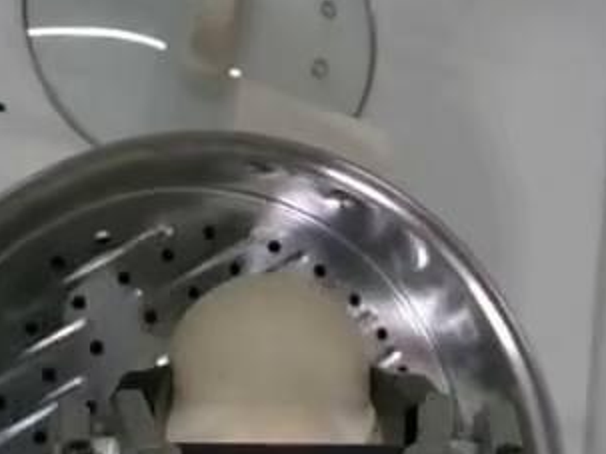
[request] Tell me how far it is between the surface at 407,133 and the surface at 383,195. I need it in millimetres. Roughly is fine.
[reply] Just about 283 millimeters.
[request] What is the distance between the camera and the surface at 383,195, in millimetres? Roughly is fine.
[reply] Roughly 293 millimeters from the viewpoint.
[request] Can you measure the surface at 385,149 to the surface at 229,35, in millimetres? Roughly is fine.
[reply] It's about 160 millimeters.
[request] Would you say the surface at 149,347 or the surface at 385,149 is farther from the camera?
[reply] The surface at 385,149 sits farther back.
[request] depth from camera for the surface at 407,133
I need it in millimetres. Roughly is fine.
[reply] About 563 millimeters from the camera.
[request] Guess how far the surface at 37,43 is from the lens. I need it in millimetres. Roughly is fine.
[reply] It's about 477 millimeters away.
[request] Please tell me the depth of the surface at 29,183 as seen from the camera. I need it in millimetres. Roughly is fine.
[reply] Roughly 246 millimeters.
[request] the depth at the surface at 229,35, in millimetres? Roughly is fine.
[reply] I'd say 478 millimeters.
